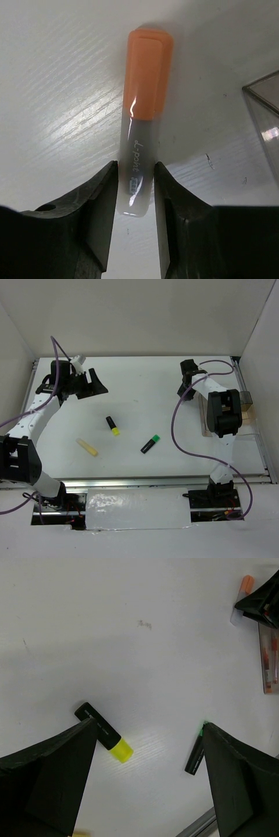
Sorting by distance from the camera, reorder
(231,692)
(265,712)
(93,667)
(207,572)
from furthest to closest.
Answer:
(265,712) > (231,692) > (207,572) > (93,667)

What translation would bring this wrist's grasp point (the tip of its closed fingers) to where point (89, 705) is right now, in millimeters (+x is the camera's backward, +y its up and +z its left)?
(-168, 7, 74)

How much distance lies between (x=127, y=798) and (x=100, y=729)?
12.8 centimetres

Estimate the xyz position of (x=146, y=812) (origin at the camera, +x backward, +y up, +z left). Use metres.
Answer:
(-0.382, -0.195, -0.012)

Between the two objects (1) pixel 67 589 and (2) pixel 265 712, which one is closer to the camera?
(1) pixel 67 589

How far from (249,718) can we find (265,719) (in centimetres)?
7.2

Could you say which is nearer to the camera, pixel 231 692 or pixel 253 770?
pixel 253 770

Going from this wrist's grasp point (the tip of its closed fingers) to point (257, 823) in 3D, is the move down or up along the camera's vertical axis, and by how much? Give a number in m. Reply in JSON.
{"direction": "down", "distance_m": 0.021}

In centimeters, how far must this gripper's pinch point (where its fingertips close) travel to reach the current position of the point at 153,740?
24.1

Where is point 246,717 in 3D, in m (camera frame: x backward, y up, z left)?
(-0.513, -0.045, -0.250)

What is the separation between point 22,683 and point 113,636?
138mm

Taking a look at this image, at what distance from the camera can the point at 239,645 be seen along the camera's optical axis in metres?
0.489

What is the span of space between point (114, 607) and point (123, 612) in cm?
1.5

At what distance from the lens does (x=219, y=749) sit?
0.337 feet

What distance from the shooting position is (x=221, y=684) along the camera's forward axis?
1.518 ft

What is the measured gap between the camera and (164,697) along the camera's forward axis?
0.391m

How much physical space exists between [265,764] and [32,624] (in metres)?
0.296

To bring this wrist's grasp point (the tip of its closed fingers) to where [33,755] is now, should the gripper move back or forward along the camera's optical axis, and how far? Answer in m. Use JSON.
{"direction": "back", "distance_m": 0.061}

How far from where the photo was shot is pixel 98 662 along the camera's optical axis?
12.99 inches

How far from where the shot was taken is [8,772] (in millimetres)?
66

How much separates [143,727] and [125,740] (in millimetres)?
37

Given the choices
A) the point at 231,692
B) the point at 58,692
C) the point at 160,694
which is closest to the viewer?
the point at 58,692

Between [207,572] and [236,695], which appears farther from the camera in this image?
[236,695]

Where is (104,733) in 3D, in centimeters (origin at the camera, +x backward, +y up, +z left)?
(-32.4, -5.0, 4.8)

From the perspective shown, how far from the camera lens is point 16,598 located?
278 mm

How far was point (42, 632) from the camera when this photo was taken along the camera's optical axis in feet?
0.962

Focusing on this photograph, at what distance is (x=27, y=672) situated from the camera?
286 mm
